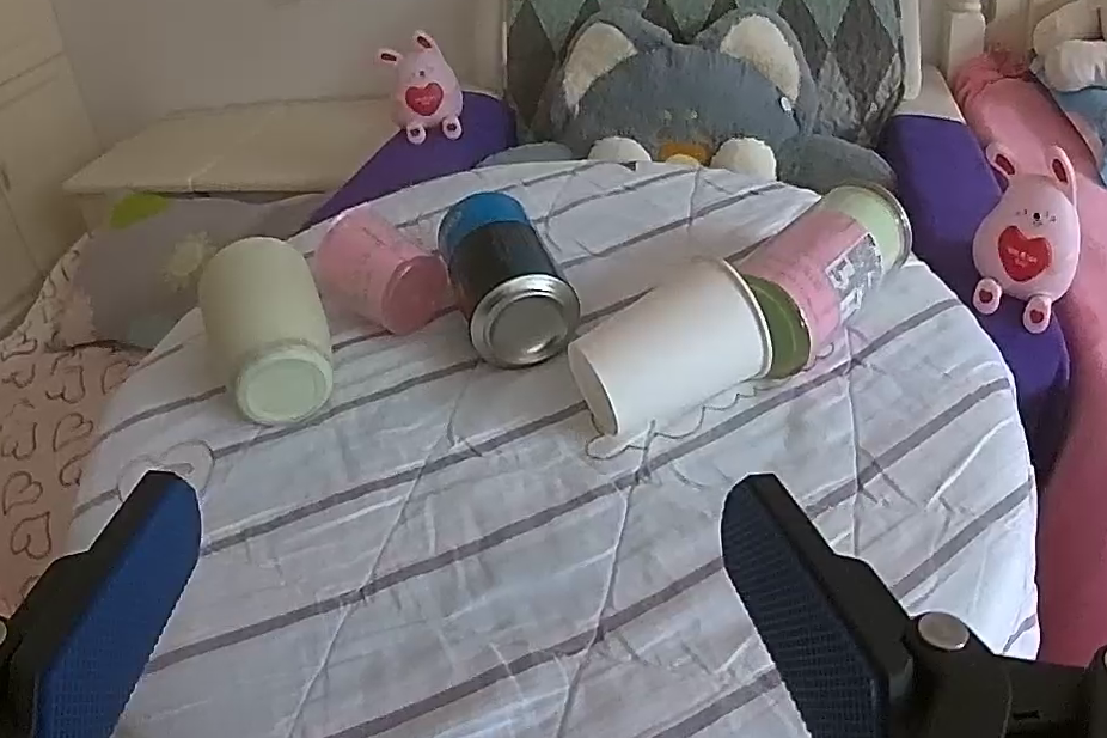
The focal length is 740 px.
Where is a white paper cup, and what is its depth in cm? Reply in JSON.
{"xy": [695, 337], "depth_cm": 34.3}
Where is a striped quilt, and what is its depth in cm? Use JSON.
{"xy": [462, 689], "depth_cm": 26.3}
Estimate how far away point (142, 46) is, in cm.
180.7
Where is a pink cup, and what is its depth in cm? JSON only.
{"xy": [368, 268], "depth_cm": 45.3}
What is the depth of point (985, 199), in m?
0.698
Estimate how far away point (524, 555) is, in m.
0.315
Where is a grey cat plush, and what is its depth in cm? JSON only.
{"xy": [635, 95], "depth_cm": 101.3}
